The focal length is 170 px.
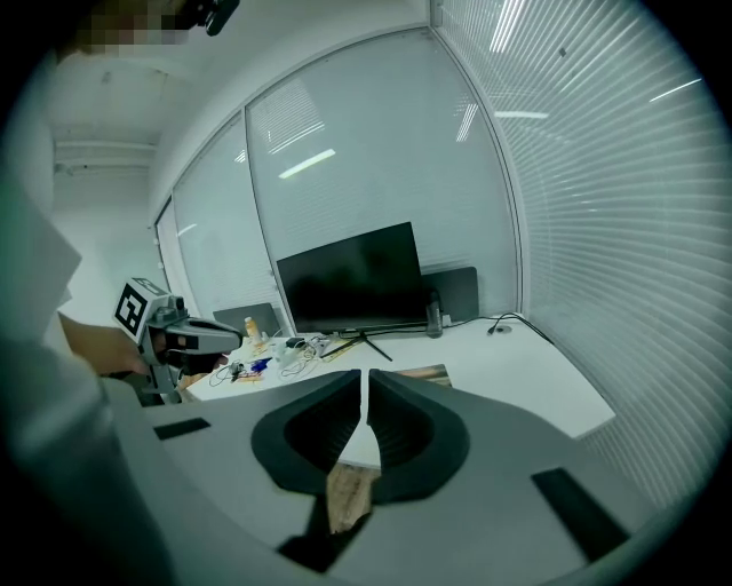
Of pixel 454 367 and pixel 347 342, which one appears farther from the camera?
pixel 347 342

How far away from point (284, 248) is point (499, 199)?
39.71 inches

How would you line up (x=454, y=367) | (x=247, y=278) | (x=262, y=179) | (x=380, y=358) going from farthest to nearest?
(x=247, y=278) > (x=262, y=179) > (x=380, y=358) > (x=454, y=367)

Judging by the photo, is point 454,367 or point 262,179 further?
point 262,179

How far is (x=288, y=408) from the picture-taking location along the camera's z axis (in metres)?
0.059

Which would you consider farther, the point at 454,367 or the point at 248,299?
the point at 248,299

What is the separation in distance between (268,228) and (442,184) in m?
0.863

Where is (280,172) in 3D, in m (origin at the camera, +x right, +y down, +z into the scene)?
(-0.442, -0.599, 0.723)

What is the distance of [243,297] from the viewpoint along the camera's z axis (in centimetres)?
101.3

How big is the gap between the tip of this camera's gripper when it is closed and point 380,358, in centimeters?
54.9

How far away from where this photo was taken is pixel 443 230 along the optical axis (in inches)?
25.08

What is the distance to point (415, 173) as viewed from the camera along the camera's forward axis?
0.597 metres

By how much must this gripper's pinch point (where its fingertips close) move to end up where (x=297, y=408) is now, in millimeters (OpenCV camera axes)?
(-22, -5, -46)

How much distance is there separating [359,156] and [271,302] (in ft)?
2.927

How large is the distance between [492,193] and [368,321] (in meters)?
0.701

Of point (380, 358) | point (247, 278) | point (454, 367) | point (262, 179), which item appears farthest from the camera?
point (247, 278)

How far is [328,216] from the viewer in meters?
0.730

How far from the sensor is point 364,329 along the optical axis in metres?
0.653

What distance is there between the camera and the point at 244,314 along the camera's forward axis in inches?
39.56

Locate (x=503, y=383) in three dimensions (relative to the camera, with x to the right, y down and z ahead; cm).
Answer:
(35.6, 24.5, 35.3)

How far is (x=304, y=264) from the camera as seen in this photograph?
0.665m

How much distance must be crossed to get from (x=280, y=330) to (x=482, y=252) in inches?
44.40

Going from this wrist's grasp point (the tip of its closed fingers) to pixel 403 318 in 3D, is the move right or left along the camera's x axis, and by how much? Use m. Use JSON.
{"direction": "right", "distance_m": 0.129}

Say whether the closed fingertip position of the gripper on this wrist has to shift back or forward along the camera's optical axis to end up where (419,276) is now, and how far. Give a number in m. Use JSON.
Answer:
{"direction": "forward", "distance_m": 0.438}

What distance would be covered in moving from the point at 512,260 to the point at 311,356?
0.953m

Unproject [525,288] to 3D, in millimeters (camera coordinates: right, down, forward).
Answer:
(670, -6, 587)

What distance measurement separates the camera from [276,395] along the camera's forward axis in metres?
0.067
